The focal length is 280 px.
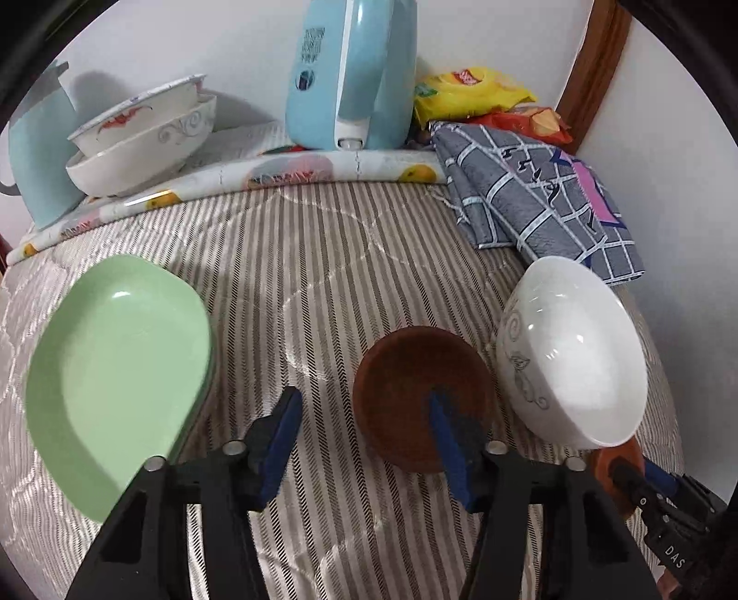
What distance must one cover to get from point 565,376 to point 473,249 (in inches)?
5.10

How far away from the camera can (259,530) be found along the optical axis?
0.359 feet

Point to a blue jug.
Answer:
(37,142)

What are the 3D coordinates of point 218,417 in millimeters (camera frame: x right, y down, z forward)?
(-81, 54, 136)

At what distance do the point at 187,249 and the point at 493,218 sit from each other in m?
0.26

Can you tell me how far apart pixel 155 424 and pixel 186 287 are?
0.253 ft

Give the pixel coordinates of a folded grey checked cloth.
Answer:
[539, 198]

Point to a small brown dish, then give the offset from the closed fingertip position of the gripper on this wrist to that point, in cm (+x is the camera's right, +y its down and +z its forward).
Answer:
(415, 383), offset (2.6, -0.3, 1.0)

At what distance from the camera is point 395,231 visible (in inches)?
8.75

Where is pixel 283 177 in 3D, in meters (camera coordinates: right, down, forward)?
(-0.071, -0.126, 0.220)

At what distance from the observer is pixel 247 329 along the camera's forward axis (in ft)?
0.54

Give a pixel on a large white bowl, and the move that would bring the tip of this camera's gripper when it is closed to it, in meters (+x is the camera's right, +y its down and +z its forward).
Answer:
[576, 351], offset (0.154, -0.013, 0.033)

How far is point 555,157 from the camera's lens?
0.22 meters

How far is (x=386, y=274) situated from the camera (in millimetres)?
198

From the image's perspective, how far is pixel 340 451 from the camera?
13.8 cm

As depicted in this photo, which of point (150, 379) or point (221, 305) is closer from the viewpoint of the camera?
point (150, 379)

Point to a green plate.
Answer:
[115,374]

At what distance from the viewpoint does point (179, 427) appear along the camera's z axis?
0.09 m

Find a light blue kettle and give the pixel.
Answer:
(350, 74)

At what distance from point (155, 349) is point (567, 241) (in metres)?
0.28

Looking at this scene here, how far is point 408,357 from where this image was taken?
0.14 m

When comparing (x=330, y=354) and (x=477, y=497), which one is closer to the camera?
(x=477, y=497)

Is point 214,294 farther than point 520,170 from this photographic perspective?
No
